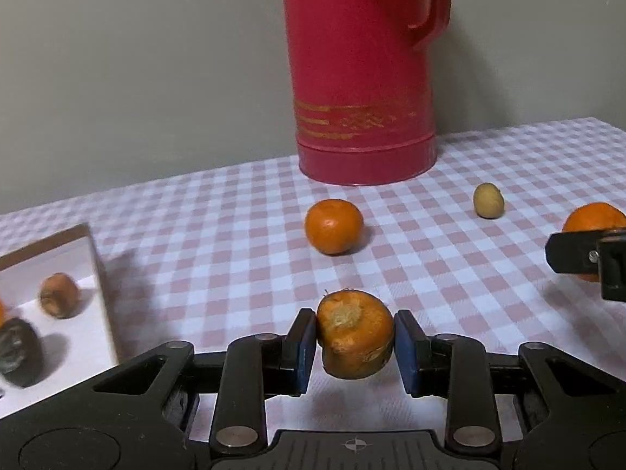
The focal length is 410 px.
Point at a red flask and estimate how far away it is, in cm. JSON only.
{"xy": [366, 2], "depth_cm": 30.9}
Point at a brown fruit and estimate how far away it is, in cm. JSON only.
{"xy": [354, 325], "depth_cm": 13.9}
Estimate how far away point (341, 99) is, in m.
0.357
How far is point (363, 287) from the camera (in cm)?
25.4
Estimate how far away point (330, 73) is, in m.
0.348
